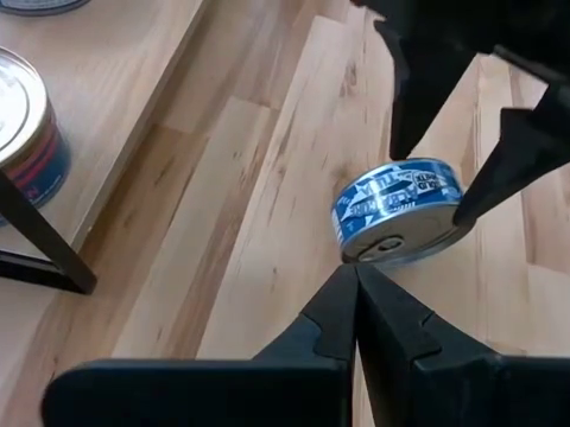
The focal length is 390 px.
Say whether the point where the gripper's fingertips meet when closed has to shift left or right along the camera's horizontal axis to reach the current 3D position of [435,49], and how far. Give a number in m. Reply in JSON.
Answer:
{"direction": "right", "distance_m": 0.059}

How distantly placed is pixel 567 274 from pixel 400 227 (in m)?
0.183

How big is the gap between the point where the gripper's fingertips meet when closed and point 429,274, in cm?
18.1

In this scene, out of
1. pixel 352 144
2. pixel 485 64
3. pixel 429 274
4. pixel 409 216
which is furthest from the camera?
pixel 485 64

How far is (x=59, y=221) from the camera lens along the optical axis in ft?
0.680

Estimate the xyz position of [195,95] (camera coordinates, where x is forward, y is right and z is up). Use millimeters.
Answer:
(318, -71, 95)

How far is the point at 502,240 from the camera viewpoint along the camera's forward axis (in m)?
0.289

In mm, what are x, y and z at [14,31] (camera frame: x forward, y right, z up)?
(262, -171, 116)

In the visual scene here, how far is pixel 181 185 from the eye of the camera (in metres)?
0.276

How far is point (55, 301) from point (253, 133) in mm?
173

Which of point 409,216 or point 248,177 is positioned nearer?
point 409,216

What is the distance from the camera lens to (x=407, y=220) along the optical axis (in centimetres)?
19.9

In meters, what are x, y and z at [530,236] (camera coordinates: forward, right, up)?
(0.295, 0.201, -0.019)

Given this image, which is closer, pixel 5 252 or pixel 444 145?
pixel 5 252

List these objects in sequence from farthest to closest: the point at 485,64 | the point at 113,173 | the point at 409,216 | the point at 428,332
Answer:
the point at 485,64, the point at 113,173, the point at 409,216, the point at 428,332

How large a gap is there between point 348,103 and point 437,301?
0.185 m

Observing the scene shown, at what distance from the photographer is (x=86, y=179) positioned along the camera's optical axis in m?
0.221

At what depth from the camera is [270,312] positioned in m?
0.241

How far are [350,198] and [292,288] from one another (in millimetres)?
75

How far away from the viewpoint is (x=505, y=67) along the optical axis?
0.400 meters

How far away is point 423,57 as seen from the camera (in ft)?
0.645

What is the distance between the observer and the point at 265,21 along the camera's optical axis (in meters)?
0.375

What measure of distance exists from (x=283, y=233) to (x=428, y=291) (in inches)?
4.30

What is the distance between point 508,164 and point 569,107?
3.3 centimetres

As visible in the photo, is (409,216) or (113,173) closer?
(409,216)

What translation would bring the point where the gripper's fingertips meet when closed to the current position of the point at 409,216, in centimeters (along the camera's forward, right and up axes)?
(8.8, 4.4, 1.8)

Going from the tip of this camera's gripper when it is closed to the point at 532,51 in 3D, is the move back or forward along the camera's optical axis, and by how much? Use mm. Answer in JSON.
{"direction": "forward", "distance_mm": 42}
